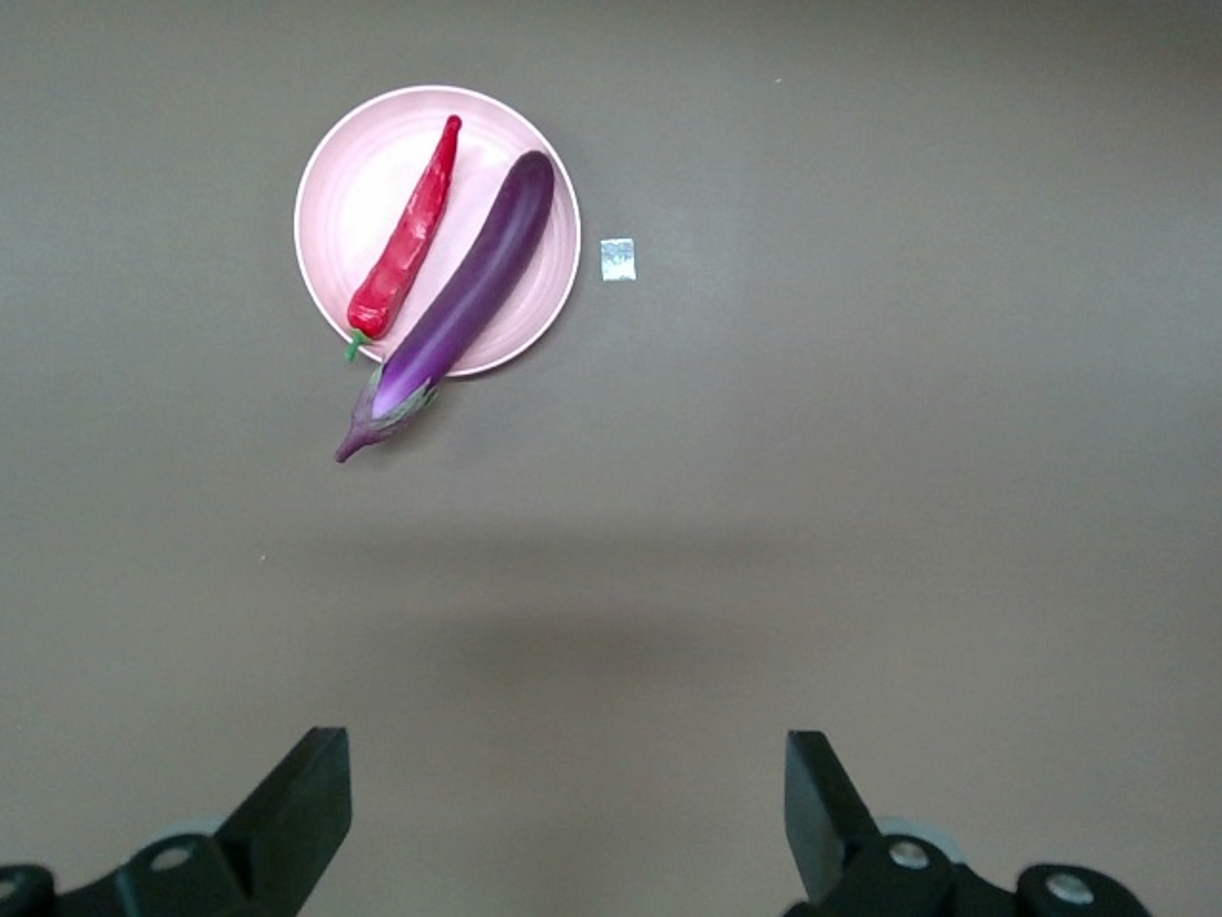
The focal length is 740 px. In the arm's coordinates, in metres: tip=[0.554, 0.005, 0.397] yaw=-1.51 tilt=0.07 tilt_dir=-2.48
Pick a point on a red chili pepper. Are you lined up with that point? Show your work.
Red chili pepper: at (379, 297)
Going straight down, the gripper lands at: (583, 473)
Gap right in the picture: about -0.138 m
Gap up in the picture: about 0.132 m
Picture right, in the arm's axes = (cos(yaw), sin(yaw)) = (cos(-1.51), sin(-1.51)) = (0.061, -0.998)
Picture up, in the arm's axes = (-sin(yaw), cos(yaw)) = (0.998, 0.061)
Move = gap right * picture right + gap up * picture up = -0.138 * (0.061, -0.998) + 0.132 * (0.998, 0.061) = (0.123, 0.146) m
Target = tip + move = (0.554, 0.005) + (0.123, 0.146) = (0.677, 0.151) m
Length of the move = sqrt(0.123^2 + 0.146^2) = 0.191 m
Lined up (within 0.02 m)? 0.191 >= 0.02, so no
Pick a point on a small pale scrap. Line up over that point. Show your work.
Small pale scrap: at (617, 249)
Going straight down, the gripper lands at: (583, 473)
Gap right in the picture: about 0.029 m
Gap up in the picture: about 0.166 m
Picture right, in the arm's axes = (cos(yaw), sin(yaw)) = (cos(-1.51), sin(-1.51)) = (0.061, -0.998)
Picture up, in the arm's axes = (-sin(yaw), cos(yaw)) = (0.998, 0.061)
Move = gap right * picture right + gap up * picture up = 0.029 * (0.061, -0.998) + 0.166 * (0.998, 0.061) = (0.167, -0.019) m
Target = tip + move = (0.554, 0.005) + (0.167, -0.019) = (0.721, -0.014) m
Length of the move = sqrt(0.167^2 + (-0.019)^2) = 0.168 m
Lined up before moving (within 0.02 m)? 0.168 >= 0.02, so no
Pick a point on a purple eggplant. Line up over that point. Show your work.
Purple eggplant: at (401, 390)
Going straight down, the gripper lands at: (583, 473)
Gap right in the picture: about -0.119 m
Gap up in the picture: about 0.067 m
Picture right, in the arm's axes = (cos(yaw), sin(yaw)) = (cos(-1.51), sin(-1.51)) = (0.061, -0.998)
Picture up, in the arm's axes = (-sin(yaw), cos(yaw)) = (0.998, 0.061)
Move = gap right * picture right + gap up * picture up = -0.119 * (0.061, -0.998) + 0.067 * (0.998, 0.061) = (0.060, 0.123) m
Target = tip + move = (0.554, 0.005) + (0.060, 0.123) = (0.614, 0.128) m
Length of the move = sqrt(0.060^2 + 0.123^2) = 0.137 m
Lined up before moving (within 0.02 m)? 0.137 >= 0.02, so no
